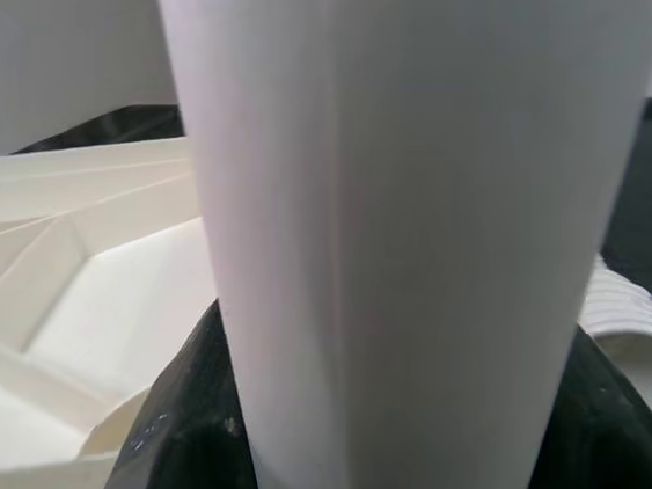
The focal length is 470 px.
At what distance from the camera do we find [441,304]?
0.164 feet

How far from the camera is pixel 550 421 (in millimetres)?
60

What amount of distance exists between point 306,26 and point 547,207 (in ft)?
0.097

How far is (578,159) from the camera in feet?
0.150

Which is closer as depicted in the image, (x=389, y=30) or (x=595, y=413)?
(x=389, y=30)

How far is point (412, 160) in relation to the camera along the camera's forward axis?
0.142 feet

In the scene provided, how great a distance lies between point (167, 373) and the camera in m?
0.065

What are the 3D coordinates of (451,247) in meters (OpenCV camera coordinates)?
(0.013, 0.000, 0.047)

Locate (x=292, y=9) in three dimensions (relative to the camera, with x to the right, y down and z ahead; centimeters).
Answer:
(-0.3, -2.1, 4.1)

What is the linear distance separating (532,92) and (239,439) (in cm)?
5.2

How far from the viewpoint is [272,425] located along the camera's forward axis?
2.26 inches

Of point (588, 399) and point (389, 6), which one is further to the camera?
point (588, 399)

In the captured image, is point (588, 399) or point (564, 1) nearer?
point (564, 1)

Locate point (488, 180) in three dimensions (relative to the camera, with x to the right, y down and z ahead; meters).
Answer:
(0.015, -0.006, 0.044)

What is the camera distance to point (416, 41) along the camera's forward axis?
39mm

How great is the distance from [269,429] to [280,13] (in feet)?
0.152

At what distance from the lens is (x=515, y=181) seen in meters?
0.045

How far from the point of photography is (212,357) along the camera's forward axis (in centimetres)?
6.4
